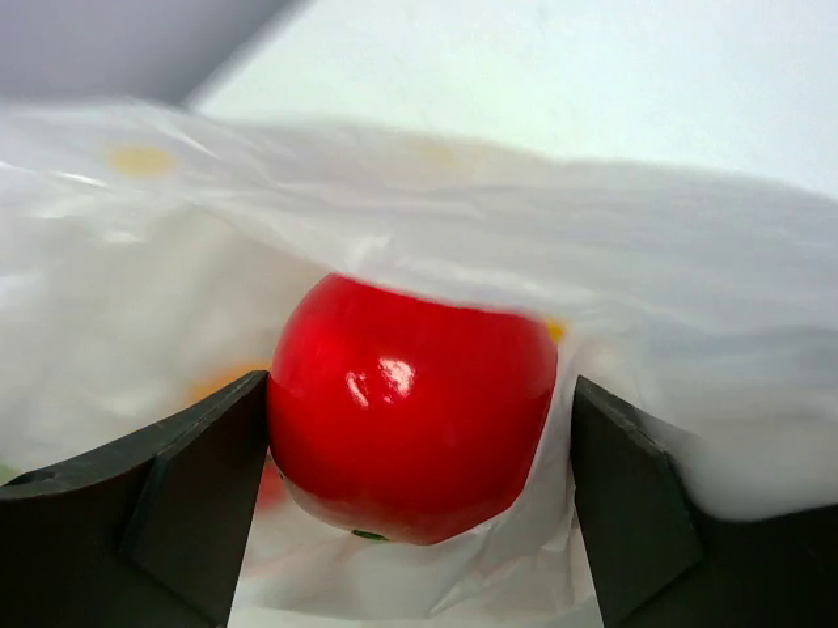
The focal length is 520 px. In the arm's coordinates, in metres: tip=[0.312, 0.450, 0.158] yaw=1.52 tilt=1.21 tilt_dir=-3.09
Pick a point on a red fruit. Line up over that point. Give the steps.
Red fruit: at (409, 404)
Going straight down, the gripper lands at: (414, 384)
Error right in the image ≈ 0.010 m
Error up in the image ≈ -0.013 m
Image right, in the arm's axes = (cos(yaw), sin(yaw)) = (cos(1.52), sin(1.52)) = (0.051, 0.999)
Image up, in the arm's axes = (-sin(yaw), cos(yaw)) = (-0.999, 0.051)
Move = error right · image right + error up · image up = 0.010 · (0.051, 0.999) + (-0.013) · (-0.999, 0.051) = (0.013, 0.009) m
New position = tip + move = (0.312, 0.450) + (0.013, 0.009) = (0.325, 0.459) m
Length of the move = √(0.013² + 0.009²) = 0.016 m
Lined up already (within 0.02 m)? 0.016 < 0.02, so yes
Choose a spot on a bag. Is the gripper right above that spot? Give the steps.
Bag: at (166, 234)
Going straight down, the gripper lands at: (414, 384)
Error right in the image ≈ -0.184 m
Error up in the image ≈ 0.121 m
Image right, in the arm's axes = (cos(yaw), sin(yaw)) = (cos(1.52), sin(1.52)) = (0.051, 0.999)
Image up, in the arm's axes = (-sin(yaw), cos(yaw)) = (-0.999, 0.051)
Move = error right · image right + error up · image up = -0.184 · (0.051, 0.999) + 0.121 · (-0.999, 0.051) = (-0.130, -0.178) m
New position = tip + move = (0.312, 0.450) + (-0.130, -0.178) = (0.182, 0.272) m
Length of the move = √((-0.130)² + (-0.178)²) = 0.220 m
Lined up (within 0.02 m)? 0.220 ≥ 0.02, so no
